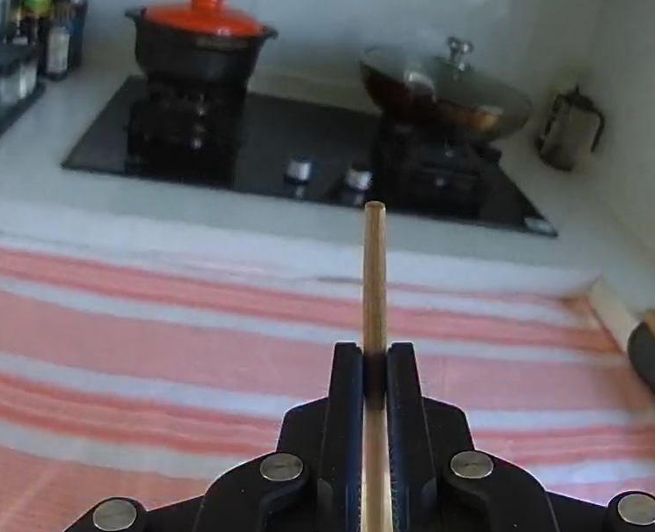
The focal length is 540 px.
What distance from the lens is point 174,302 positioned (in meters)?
0.578

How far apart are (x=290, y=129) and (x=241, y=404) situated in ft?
1.856

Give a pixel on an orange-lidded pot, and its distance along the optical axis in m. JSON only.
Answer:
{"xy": [197, 38], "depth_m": 0.711}

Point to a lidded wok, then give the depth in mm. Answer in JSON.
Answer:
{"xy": [448, 90], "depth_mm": 765}

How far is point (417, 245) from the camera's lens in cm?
69.8

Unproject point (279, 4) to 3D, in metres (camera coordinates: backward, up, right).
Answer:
(-1.009, 0.529, -0.104)

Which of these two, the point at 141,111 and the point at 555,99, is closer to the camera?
the point at 141,111

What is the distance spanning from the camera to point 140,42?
0.743 meters

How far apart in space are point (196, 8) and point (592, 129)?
861mm

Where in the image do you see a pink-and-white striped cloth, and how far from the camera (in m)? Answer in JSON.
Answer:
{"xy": [110, 387], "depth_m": 0.462}

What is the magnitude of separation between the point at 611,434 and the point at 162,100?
783 millimetres

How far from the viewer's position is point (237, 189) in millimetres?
709

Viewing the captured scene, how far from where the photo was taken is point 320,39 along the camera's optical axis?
106.0cm

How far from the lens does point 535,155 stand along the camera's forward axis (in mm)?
1174

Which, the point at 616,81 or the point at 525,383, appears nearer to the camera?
the point at 525,383

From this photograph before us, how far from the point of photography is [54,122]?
756 millimetres

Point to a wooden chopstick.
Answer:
(374, 273)

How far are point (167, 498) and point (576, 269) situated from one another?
2.093 feet

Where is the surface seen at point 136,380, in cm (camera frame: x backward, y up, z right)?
(-47.8, -10.9, -17.9)

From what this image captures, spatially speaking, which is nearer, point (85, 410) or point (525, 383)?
point (85, 410)

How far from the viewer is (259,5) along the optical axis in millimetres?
1003
